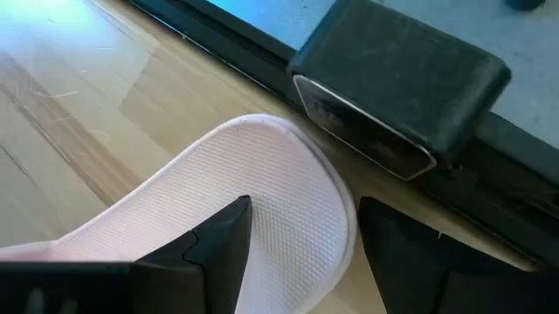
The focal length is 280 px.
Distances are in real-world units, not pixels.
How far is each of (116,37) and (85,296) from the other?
184 millimetres

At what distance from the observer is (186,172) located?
134mm

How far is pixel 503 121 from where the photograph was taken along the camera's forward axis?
0.241 feet

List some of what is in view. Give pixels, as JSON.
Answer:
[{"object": "pink slide", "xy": [258, 209]}]

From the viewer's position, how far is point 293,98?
0.130 metres

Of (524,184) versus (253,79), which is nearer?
(524,184)

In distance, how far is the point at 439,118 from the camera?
2.55 inches

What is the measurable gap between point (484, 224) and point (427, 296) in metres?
0.054

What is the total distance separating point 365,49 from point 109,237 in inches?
5.82

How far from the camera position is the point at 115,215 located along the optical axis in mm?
144

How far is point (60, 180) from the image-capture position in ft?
0.563

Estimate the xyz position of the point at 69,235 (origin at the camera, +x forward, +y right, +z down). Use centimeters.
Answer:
(15.2, -11.6, 4.1)

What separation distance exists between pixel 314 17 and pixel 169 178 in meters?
0.105

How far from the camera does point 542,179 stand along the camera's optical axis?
0.073 m

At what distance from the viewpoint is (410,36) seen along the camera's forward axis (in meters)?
0.067

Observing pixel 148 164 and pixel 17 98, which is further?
pixel 17 98

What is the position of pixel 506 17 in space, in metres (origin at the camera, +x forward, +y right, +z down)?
(0.109, 0.088, -0.056)

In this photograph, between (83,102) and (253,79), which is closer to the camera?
(253,79)
